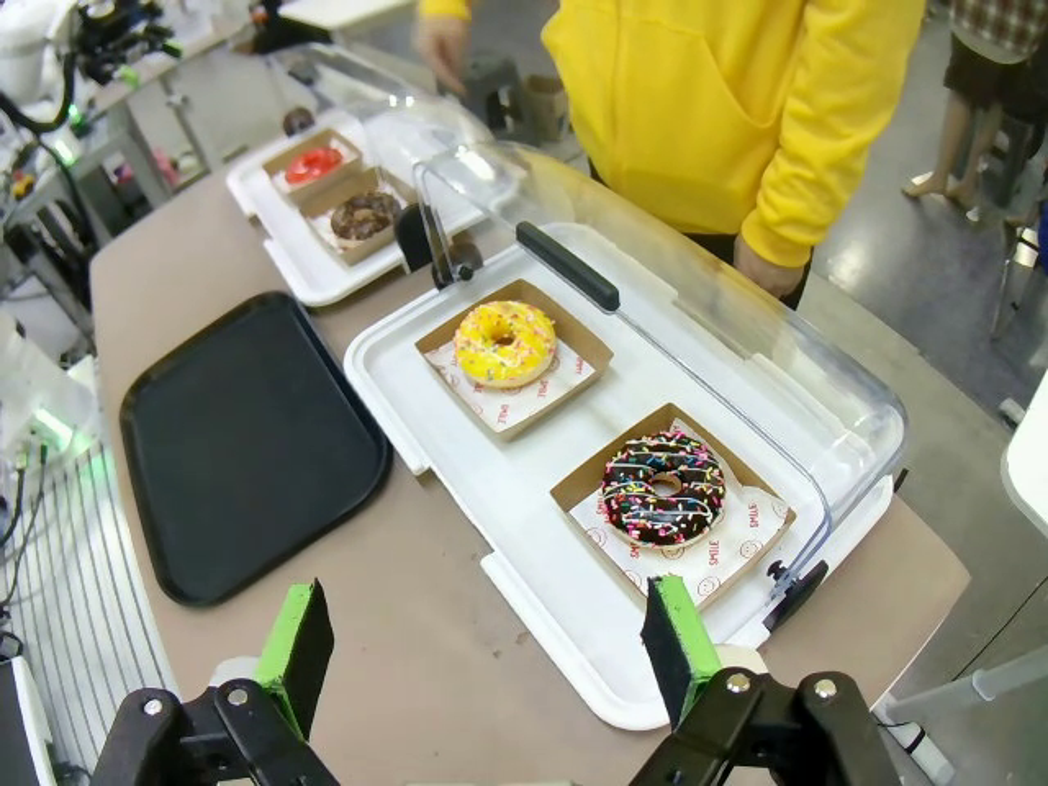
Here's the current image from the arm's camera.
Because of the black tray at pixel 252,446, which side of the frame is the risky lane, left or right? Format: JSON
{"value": "left"}

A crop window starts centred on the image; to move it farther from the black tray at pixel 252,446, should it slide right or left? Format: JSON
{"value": "right"}

